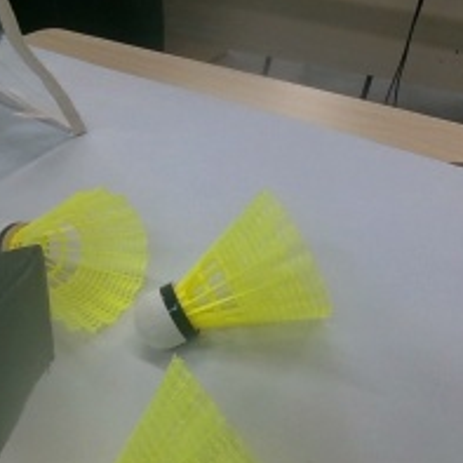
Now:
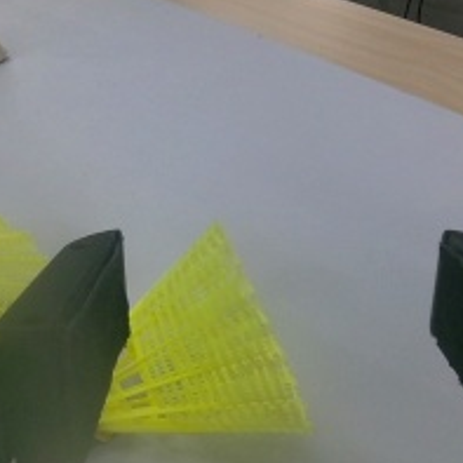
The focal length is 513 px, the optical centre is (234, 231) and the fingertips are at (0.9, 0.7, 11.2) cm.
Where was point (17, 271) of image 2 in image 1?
[125, 239]
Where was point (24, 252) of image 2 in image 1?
[132, 224]
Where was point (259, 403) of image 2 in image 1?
[300, 302]
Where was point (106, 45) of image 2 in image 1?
[158, 121]
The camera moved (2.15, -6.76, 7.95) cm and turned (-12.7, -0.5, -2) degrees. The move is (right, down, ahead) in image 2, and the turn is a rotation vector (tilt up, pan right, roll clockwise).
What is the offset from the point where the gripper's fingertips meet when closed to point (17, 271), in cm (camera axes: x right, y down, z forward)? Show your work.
In image 1: (125, 239)
Lens distortion: small
With the camera's turn undone = (125, 239) rotated by (12.7, 0.5, 2) degrees = (129, 120)
Parallax in y = 120 − 271 = -151 px
Pixels from centre = 120 − 231 = -111 px
Depth = (focal length × move down − pixels from centre × move ahead) / parallax = (513 × (-6.76) − (-111) × 7.95) / (-151) = (-3467.88 − (-882.45)) / (-151) = -2585.43 / (-151) = 17.1 cm
Right of the camera = (x − centre x) × depth / focal length = (17 − 234) × 17.1 / 513 = -7.2 cm
Down from the camera = (y − centre y) × depth / focal length = (271 − 231) × 17.1 / 513 = 1.3 cm
From the fingertips = (right, down, depth) − fingertips = (-7.2, 1.3, 17.1) − (0.9, 0.7, 11.2) = (-8.1, 0.6, 5.9) cm
Between the fingers? no
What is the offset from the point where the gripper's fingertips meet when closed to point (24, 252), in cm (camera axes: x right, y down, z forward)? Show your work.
In image 1: (132, 224)
Lens distortion: small
With the camera's turn undone = (132, 224) rotated by (12.7, 0.5, 2) degrees = (136, 105)
Parallax in y = 105 − 252 = -147 px
Pixels from centre = 105 − 231 = -126 px
Depth = (focal length × move down − pixels from centre × move ahead) / parallax = (513 × (-6.76) − (-126) × 7.95) / (-147) = (-3467.88 − (-1001.7)) / (-147) = -2466.18 / (-147) = 16.8 cm
Right of the camera = (x − centre x) × depth / focal length = (24 − 234) × 16.8 / 513 = -6.9 cm
Down from the camera = (y − centre y) × depth / focal length = (252 − 231) × 16.8 / 513 = 0.7 cm
From the fingertips = (right, down, depth) − fingertips = (-6.9, 0.7, 16.8) − (0.9, 0.7, 11.2) = (-7.8, 0.0, 5.6) cm
Between the fingers? no
